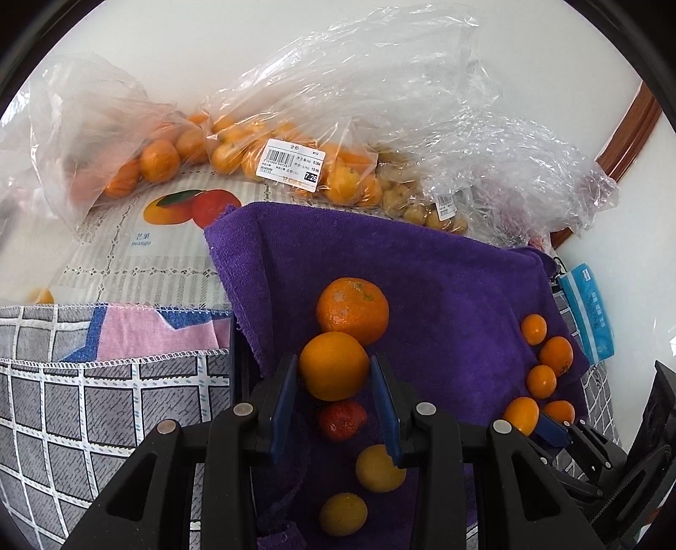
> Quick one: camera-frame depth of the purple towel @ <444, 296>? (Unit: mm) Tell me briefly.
Approximately 204 millimetres.
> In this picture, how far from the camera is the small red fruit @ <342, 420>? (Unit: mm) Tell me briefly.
Close to 114 millimetres.
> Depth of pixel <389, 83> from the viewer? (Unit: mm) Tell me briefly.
I'd say 178 millimetres.
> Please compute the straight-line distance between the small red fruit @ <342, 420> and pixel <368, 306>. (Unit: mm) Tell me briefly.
That's roughly 61 millimetres.
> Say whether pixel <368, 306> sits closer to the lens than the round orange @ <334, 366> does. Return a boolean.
False
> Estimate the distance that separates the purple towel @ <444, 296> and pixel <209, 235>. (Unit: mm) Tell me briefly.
~182 millimetres
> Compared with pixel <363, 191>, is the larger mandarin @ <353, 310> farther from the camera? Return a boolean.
False
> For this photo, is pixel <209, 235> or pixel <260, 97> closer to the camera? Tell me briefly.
Pixel <209, 235>, it seems.
